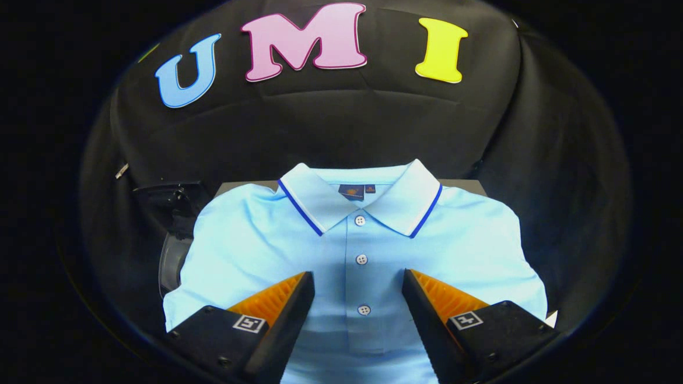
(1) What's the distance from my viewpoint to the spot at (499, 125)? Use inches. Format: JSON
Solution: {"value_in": 20.3}
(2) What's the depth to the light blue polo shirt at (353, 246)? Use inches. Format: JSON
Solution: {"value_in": 6.2}
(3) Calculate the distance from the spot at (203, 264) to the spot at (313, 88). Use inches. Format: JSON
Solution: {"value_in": 22.1}
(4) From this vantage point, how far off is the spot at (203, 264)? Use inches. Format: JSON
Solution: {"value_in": 5.6}
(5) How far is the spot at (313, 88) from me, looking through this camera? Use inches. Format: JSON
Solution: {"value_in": 19.4}
